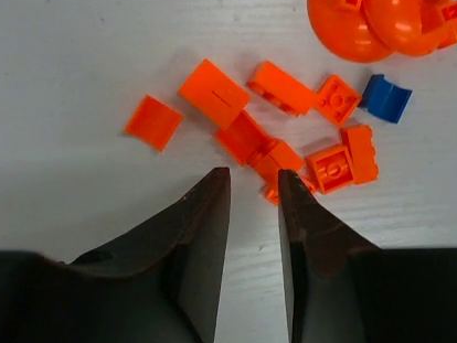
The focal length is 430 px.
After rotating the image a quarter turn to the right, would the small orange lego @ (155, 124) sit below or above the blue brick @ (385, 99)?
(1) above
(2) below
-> 1
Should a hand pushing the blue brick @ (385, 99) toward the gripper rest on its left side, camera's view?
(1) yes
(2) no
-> 2
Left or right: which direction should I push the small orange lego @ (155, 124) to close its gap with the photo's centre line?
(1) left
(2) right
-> 2
